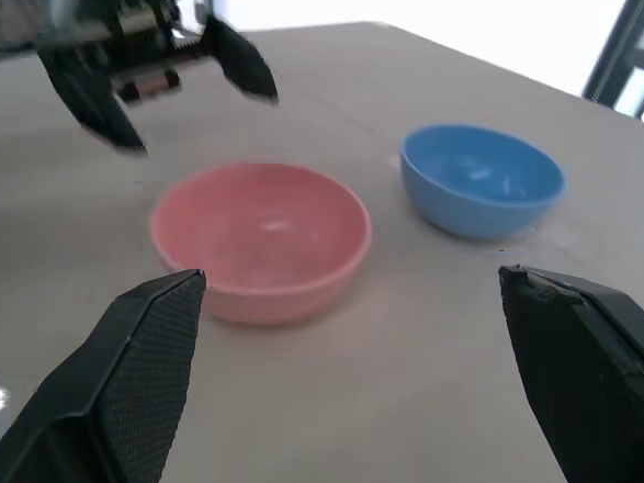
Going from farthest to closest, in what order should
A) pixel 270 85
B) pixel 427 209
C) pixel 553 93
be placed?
pixel 553 93
pixel 427 209
pixel 270 85

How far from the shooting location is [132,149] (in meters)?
0.203

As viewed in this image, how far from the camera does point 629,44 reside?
0.789 meters

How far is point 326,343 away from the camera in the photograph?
259 millimetres

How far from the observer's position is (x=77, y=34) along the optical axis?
21.8cm

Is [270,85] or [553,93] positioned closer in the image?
[270,85]

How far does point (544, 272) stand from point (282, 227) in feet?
0.813

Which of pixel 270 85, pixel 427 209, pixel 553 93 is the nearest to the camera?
pixel 270 85

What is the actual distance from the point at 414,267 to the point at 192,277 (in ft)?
0.808

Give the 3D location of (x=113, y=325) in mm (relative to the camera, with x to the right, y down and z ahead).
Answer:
(-34, 14, 69)

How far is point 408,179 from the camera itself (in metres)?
0.340

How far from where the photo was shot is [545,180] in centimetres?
37.1

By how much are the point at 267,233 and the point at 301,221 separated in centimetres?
2.7

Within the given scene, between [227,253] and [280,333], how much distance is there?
0.073 meters

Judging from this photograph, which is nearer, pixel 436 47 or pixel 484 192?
pixel 484 192

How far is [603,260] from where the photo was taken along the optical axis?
35.2cm

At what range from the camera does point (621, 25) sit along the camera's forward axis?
788 mm

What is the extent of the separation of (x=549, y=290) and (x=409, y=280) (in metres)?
0.228

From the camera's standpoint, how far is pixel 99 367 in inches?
2.40

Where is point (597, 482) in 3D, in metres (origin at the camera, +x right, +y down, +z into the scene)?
(0.042, 0.037, 0.068)

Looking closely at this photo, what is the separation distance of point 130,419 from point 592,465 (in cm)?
7.2

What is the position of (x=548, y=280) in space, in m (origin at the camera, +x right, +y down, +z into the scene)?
(0.044, 0.008, 0.086)

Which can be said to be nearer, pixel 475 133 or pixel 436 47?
pixel 475 133
